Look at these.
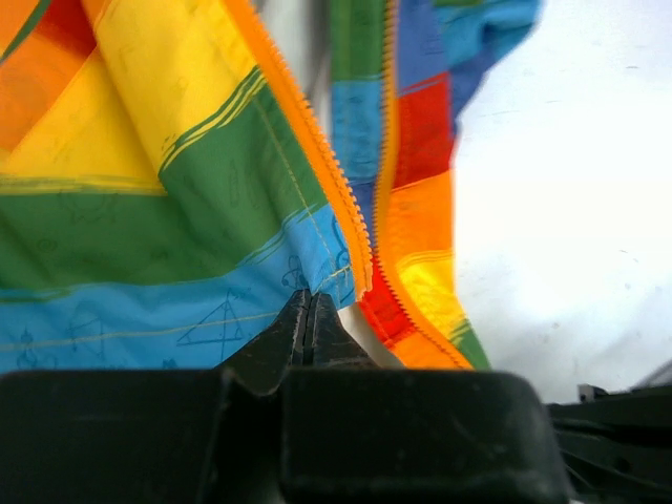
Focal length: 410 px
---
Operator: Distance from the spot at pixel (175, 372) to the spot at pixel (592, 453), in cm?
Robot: 27.8
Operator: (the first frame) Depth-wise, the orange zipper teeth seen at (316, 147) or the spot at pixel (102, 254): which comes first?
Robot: orange zipper teeth seen at (316, 147)
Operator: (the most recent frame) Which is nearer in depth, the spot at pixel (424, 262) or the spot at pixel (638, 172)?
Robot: spot at pixel (424, 262)
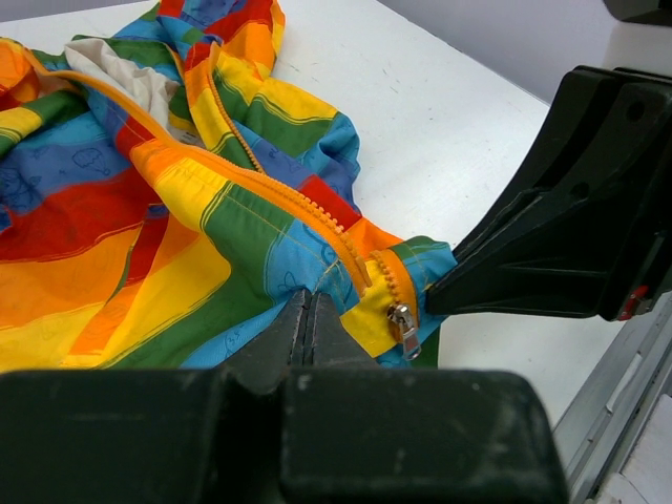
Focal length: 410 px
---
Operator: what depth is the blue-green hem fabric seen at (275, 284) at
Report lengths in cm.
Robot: 15.4
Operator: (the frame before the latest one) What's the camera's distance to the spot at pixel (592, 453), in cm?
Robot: 23.4
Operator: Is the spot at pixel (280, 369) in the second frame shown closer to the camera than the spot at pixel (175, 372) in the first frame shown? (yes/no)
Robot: No.
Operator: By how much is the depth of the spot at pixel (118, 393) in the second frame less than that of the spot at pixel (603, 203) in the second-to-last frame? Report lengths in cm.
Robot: 32.8
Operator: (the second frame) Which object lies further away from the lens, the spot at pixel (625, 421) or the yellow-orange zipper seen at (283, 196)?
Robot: spot at pixel (625, 421)
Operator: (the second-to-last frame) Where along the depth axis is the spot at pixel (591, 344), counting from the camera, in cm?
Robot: 37.4
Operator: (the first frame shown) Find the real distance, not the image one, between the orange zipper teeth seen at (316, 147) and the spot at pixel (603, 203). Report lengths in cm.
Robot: 32.2
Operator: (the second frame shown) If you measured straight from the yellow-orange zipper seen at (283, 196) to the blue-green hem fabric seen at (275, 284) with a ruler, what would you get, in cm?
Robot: 3.6
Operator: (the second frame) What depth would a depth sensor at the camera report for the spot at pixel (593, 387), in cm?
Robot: 33.0
